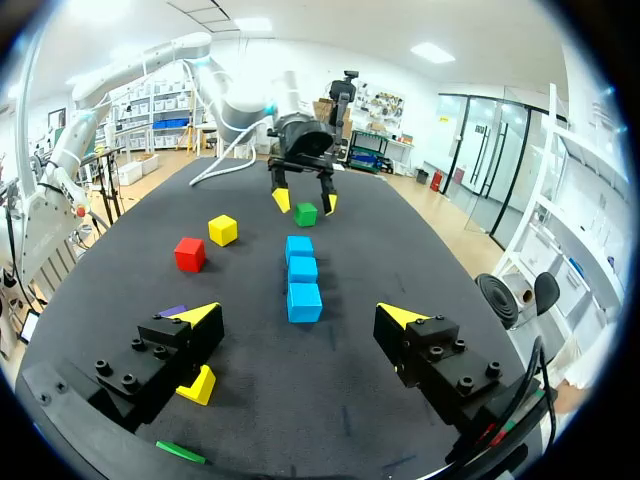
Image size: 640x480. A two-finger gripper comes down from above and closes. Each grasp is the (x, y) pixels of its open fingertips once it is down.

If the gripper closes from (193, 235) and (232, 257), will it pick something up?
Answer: No

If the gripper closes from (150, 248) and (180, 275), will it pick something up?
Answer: No

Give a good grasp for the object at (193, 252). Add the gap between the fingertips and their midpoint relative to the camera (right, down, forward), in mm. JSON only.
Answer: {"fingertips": [[173, 270], [205, 248]], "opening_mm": 58, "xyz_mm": [-149, 34, 241]}

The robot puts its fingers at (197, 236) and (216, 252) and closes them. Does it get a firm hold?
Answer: No

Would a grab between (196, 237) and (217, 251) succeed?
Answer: No

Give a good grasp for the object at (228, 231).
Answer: [[201, 228], [248, 241]]

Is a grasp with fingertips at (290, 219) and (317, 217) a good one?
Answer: Yes

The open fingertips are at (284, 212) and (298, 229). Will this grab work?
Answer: No

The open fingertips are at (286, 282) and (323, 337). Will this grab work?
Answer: Yes

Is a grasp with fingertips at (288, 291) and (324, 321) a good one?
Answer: Yes

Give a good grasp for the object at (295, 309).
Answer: [[277, 307], [325, 308]]

